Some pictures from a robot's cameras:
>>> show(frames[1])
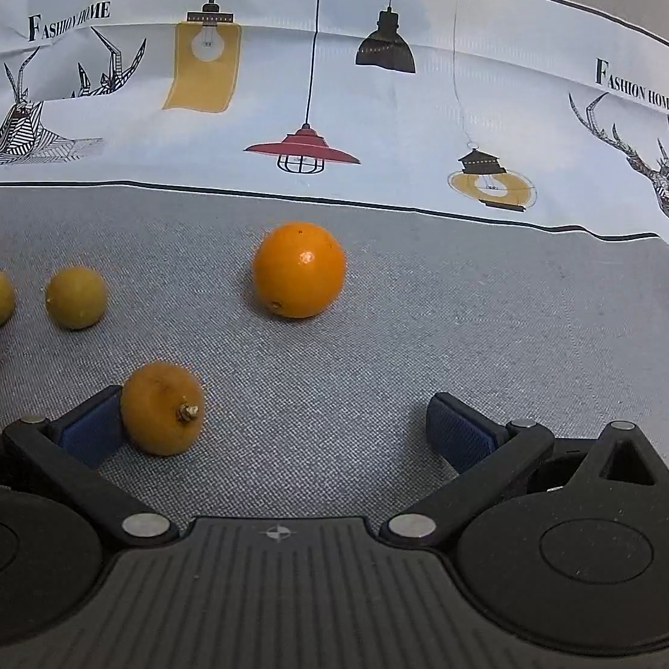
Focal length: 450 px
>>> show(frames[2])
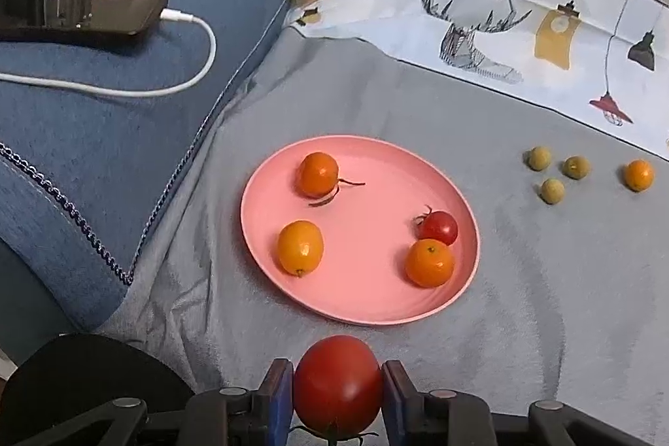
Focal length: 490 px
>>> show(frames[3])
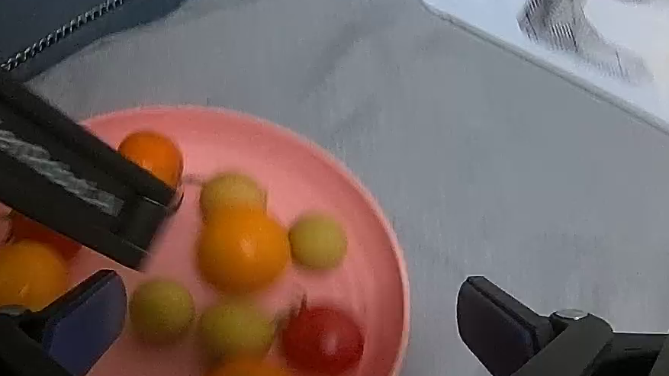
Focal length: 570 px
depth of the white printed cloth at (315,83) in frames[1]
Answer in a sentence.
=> The camera sees the white printed cloth at (315,83) in frames[1] at a depth of 372 millimeters.
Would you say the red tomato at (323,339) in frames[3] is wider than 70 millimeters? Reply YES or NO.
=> NO
